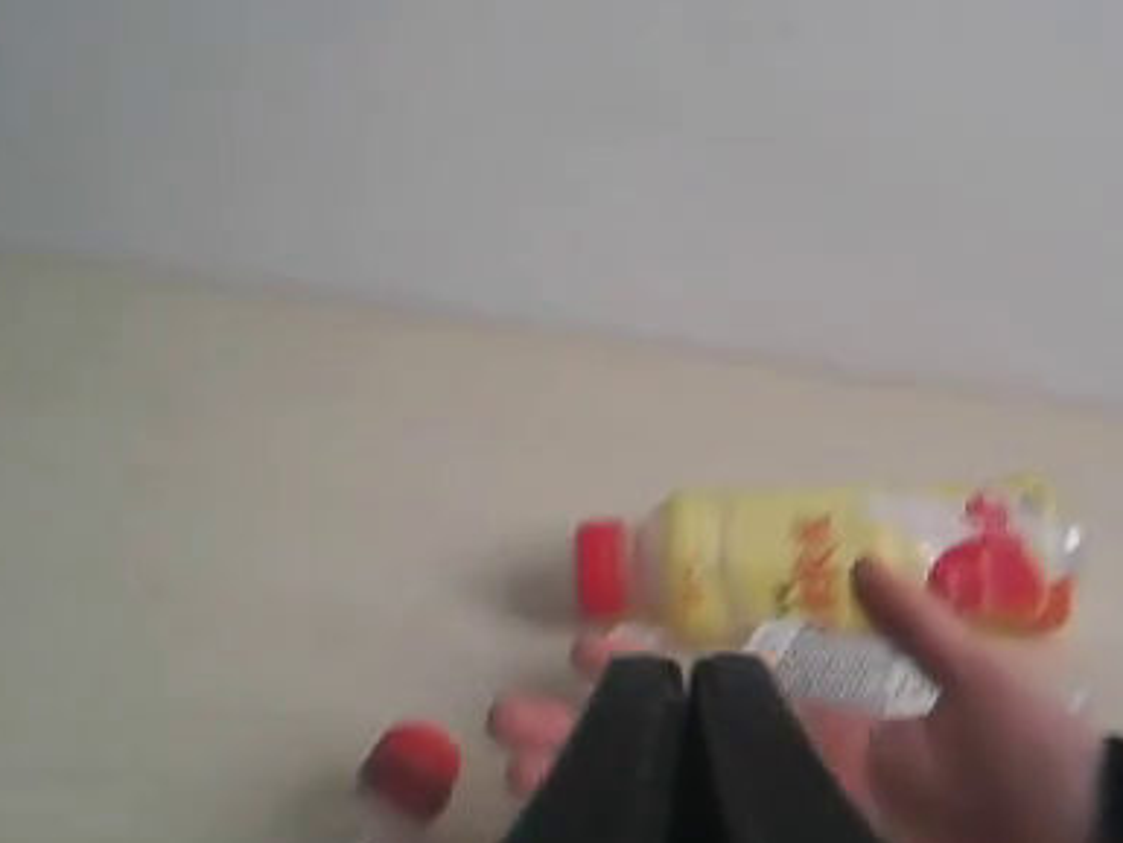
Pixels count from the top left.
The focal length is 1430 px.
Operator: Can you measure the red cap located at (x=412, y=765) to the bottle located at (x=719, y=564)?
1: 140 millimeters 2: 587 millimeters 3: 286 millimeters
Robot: 1: 140 millimeters
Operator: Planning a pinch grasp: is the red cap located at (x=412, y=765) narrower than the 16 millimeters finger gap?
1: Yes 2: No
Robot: 2: No
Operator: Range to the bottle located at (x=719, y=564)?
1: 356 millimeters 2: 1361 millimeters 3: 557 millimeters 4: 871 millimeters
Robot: 3: 557 millimeters
